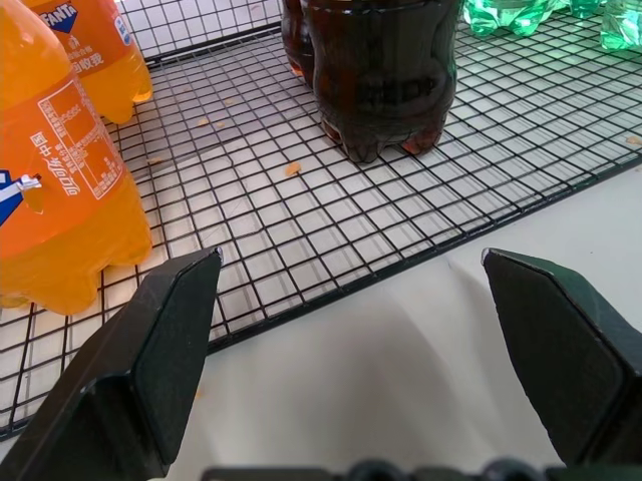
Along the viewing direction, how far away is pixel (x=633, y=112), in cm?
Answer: 19.3
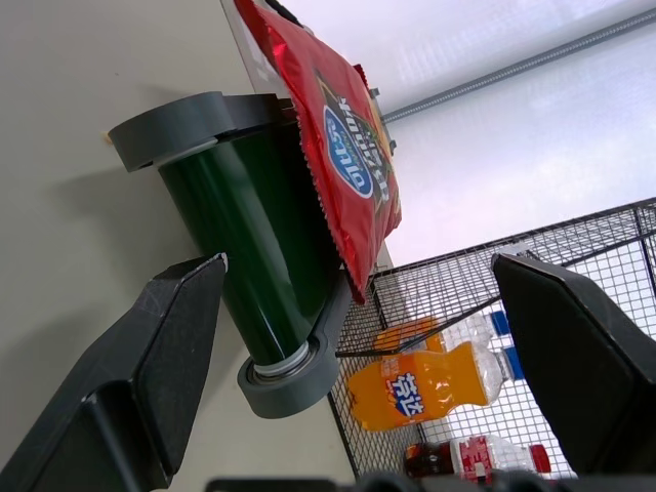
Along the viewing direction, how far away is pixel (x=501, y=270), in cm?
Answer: 10.2
